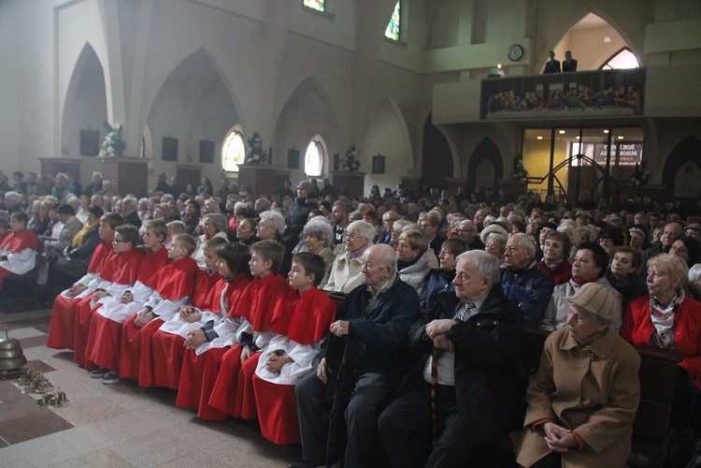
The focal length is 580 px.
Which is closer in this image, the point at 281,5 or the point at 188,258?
the point at 188,258

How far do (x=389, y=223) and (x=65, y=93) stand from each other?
12587mm

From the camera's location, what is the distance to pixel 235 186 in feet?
52.0

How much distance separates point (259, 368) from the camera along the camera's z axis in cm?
411

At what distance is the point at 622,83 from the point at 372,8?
26.4 feet

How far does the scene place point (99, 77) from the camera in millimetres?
17812

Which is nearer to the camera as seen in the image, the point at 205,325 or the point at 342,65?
the point at 205,325

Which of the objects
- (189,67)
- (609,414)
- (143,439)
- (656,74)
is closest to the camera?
(609,414)

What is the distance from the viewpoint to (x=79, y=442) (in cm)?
413

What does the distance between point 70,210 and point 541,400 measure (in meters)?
7.37

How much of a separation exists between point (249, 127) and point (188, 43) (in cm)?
285

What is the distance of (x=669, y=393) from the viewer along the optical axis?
304 centimetres

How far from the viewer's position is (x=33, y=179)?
1509 centimetres

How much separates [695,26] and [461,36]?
7738mm

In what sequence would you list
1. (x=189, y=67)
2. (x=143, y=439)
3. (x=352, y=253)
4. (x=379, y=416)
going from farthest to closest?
(x=189, y=67), (x=352, y=253), (x=143, y=439), (x=379, y=416)

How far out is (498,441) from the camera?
10.7ft

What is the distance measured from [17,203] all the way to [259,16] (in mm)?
9147

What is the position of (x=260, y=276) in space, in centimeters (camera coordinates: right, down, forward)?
(-69, 33, 448)

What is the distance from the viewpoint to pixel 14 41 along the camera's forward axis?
55.2 ft

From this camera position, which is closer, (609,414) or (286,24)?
(609,414)

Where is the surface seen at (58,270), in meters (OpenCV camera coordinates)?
(-3.96, 0.50, 7.91)

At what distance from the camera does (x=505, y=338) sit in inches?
125

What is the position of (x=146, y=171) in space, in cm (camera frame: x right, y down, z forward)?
(-515, -157, 1470)
